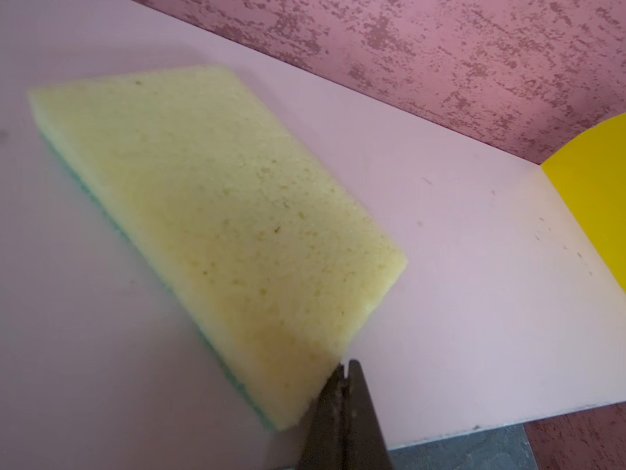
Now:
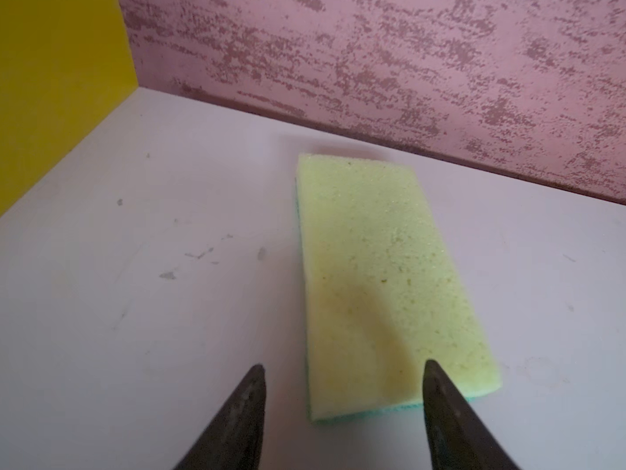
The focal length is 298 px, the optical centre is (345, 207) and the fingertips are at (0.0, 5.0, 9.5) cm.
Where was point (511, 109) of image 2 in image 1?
[393, 32]
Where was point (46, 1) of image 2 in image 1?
out of view
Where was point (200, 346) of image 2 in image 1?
out of view
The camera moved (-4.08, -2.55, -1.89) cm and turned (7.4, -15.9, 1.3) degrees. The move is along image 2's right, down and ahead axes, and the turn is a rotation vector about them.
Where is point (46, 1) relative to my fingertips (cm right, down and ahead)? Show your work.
Match in image 1: out of view, so can't triangulate
Depth by eye ≈ 12.7 cm
Right of the camera ≈ -12.8 cm
Down from the camera ≈ -8.2 cm
Offset = (right, down, depth) - fingertips = (-12.8, -8.2, 12.7) - (0.0, 5.0, 9.5) = (-12.8, -13.2, 3.2) cm
Would closing now pinch that exact spot? no
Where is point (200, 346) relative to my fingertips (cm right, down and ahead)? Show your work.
Match in image 1: out of view, so can't triangulate
Depth by eye ≈ 11.1 cm
Right of the camera ≈ -5.4 cm
Down from the camera ≈ 4.8 cm
Offset = (right, down, depth) - fingertips = (-5.4, 4.8, 11.1) - (0.0, 5.0, 9.5) = (-5.4, -0.2, 1.6) cm
Would closing now pinch that exact spot? no
